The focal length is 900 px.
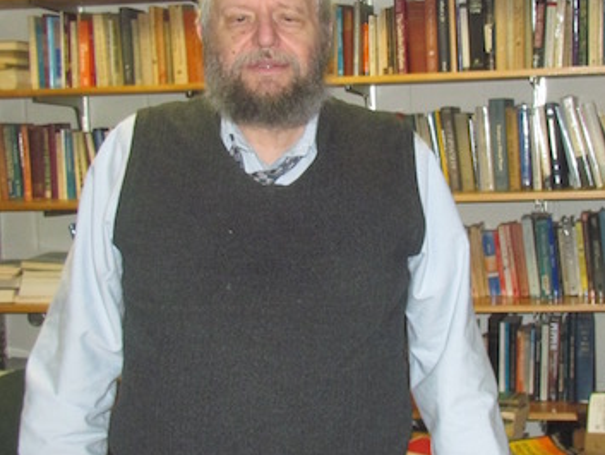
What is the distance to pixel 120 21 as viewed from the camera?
299 centimetres

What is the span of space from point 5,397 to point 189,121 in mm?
1248

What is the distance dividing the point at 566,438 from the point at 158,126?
1.88m

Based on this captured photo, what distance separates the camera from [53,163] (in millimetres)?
3080

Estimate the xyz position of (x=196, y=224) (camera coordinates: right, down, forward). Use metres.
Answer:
(-0.15, -0.01, 1.31)

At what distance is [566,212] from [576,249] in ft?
0.77

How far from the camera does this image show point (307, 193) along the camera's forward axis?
51.9 inches

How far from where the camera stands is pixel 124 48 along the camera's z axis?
2.99m

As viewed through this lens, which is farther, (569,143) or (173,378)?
(569,143)

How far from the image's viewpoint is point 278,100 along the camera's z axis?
1.39 meters

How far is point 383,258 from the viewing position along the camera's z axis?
4.28ft

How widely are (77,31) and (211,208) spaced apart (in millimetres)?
1921

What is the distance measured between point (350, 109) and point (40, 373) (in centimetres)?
63

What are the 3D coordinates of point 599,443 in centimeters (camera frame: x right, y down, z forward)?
(82, 60, 246)

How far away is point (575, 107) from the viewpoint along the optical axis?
2.74m

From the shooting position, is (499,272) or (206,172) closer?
(206,172)

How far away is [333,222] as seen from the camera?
130cm

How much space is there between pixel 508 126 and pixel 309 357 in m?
1.73

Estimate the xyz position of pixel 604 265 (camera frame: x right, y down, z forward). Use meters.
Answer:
(0.95, 0.12, 2.79)

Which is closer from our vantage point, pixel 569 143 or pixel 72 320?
pixel 72 320

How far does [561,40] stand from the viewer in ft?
8.90
